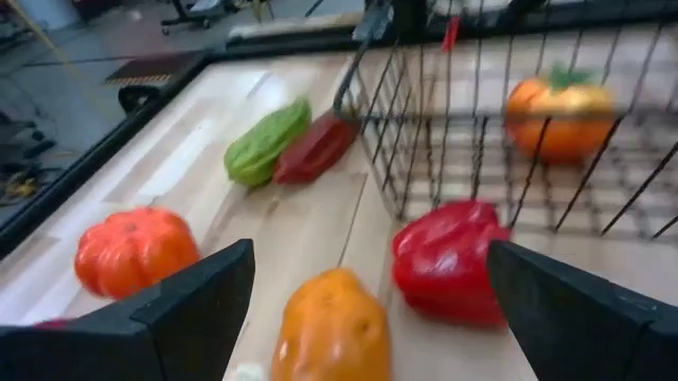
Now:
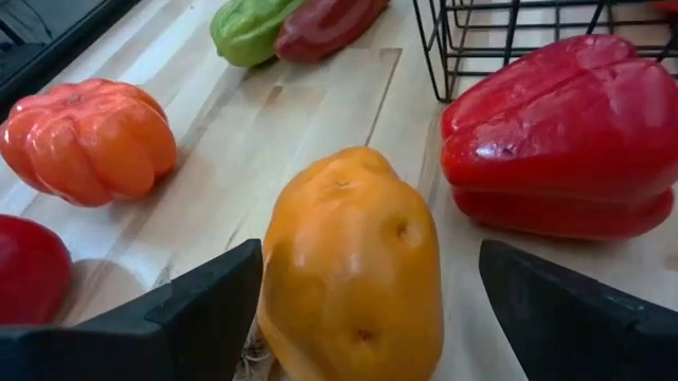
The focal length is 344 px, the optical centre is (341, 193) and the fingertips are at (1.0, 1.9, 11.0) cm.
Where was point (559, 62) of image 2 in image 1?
[457, 217]
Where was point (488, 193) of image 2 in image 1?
[422, 295]
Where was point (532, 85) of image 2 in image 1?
[443, 230]
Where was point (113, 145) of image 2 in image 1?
[158, 261]
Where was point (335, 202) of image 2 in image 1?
[324, 311]
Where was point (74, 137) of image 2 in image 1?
[132, 256]
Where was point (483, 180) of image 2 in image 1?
[417, 288]
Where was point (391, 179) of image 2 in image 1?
[359, 293]
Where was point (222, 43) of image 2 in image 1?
[234, 172]
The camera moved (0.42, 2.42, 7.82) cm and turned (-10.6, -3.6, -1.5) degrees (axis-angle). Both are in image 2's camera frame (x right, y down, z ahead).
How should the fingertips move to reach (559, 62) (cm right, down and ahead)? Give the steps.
Match in image 1: (457, 217)
Lens distortion: small
Corrected for the turn = (457, 217) rotated by (10.6, 3.6, 1.5) degrees = (482, 156)
Shift in y = 156 - 62 = 94 px
Pixels from centre = 156 - 193 = -37 px
Depth = (focal length × move down - pixels from centre × move ahead) / shift = (344 × 2.42 - (-37) × 7.82) / 94 = (832.48 - (-289.34)) / 94 = 1121.82 / 94 = 11.9 cm
Right of the camera = (x - centre x) × depth / focal length = (559 - 341) × 11.9 / 344 = 7.5 cm
Down from the camera = (y - centre y) × depth / focal length = (62 - 193) × 11.9 / 344 = -4.5 cm
From the fingertips = (right, down, depth) - fingertips = (7.5, -4.5, 11.9) - (1.0, 1.9, 11.0) = (6.5, -6.4, 0.9) cm
Between the fingers? no
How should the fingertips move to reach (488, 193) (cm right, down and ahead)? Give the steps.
Match in image 1: (422, 295)
Lens distortion: small
Corrected for the turn = (422, 295) rotated by (10.6, 3.6, 1.5) degrees = (440, 232)
Shift in x = 440 - 488 = -48 px
Pixels from centre = 440 - 341 = 99 px
Depth = (focal length × move right - pixels from centre × move ahead) / shift = (344 × 0.42 - 99 × 7.82) / (-48) = (144.48 - 774.18) / (-48) = -629.7 / (-48) = 13.1 cm
Right of the camera = (x - centre x) × depth / focal length = (488 - 341) × 13.1 / 344 = 5.6 cm
Down from the camera = (y - centre y) × depth / focal length = (193 - 193) × 13.1 / 344 = 0.0 cm
From the fingertips = (right, down, depth) - fingertips = (5.6, 0.0, 13.1) - (1.0, 1.9, 11.0) = (4.6, -1.9, 2.1) cm
Between the fingers? no
